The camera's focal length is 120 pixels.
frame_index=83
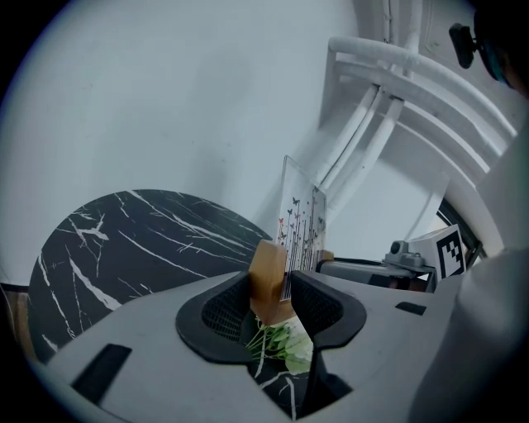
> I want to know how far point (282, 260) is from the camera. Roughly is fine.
The distance from the camera to point (282, 260) is 4 inches.
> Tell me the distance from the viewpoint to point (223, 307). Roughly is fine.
The camera is separated from point (223, 307) by 3 inches.
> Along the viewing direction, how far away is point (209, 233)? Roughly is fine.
Seen from the camera, point (209, 233) lies at a depth of 16 inches.
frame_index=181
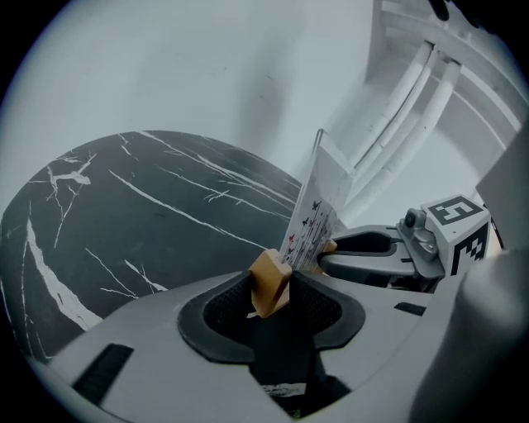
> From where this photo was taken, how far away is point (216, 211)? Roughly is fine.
From the look of it, point (216, 211) is 7 inches from the camera.
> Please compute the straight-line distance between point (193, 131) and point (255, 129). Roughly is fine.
The distance from point (193, 131) to point (255, 129) is 9 inches.
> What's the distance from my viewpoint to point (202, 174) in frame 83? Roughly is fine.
The z-distance from the camera to point (202, 174) in frame 83 is 20 inches.
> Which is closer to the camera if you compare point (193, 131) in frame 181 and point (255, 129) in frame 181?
Between point (193, 131) in frame 181 and point (255, 129) in frame 181, the lens is nearest to point (193, 131) in frame 181.
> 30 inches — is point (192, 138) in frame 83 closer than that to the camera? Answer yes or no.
Yes.
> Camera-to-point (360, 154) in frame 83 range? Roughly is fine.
Point (360, 154) in frame 83 sits 23 inches from the camera.
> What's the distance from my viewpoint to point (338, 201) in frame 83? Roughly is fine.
In camera coordinates, point (338, 201) in frame 83 has a depth of 25 inches.
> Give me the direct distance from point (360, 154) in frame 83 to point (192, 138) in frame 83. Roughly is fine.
The direct distance between point (360, 154) in frame 83 and point (192, 138) in frame 83 works out to 34 inches.
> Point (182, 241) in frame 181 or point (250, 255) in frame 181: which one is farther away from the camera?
Measured from the camera, the farther of point (182, 241) in frame 181 and point (250, 255) in frame 181 is point (250, 255) in frame 181.
